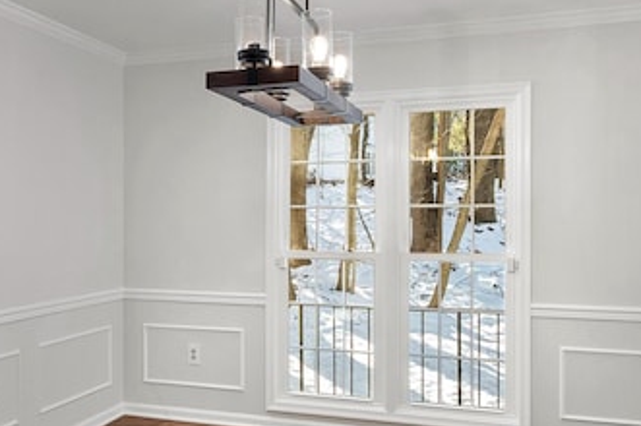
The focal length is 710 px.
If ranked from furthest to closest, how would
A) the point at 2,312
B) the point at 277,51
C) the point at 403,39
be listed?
the point at 403,39
the point at 2,312
the point at 277,51

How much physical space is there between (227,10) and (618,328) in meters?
2.81

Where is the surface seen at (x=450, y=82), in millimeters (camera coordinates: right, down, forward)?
(762, -772, 4344)

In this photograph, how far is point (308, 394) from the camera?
15.0ft

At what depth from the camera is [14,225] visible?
3804 mm

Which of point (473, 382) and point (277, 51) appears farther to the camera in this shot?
point (473, 382)

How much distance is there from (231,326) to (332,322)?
684 millimetres

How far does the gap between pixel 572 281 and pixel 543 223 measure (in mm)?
367

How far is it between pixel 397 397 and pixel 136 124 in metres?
2.55

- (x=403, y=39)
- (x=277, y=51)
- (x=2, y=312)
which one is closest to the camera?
(x=277, y=51)

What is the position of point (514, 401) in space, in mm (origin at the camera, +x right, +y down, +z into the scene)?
(1136, 1120, 4241)

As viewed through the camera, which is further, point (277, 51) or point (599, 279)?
point (599, 279)

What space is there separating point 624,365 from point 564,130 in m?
1.35

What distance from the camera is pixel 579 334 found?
4128 mm

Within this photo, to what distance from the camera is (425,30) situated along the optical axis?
436 centimetres

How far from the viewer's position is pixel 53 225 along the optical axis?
4.15 metres

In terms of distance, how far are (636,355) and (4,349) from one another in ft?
11.4

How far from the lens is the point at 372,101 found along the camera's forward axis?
4.46 meters

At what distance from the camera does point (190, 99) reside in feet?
15.8

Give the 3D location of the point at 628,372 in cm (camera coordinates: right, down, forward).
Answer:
(170, 89, 405)

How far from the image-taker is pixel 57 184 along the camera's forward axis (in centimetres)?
420

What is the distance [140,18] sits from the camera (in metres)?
4.10

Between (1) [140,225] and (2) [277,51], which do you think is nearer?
(2) [277,51]
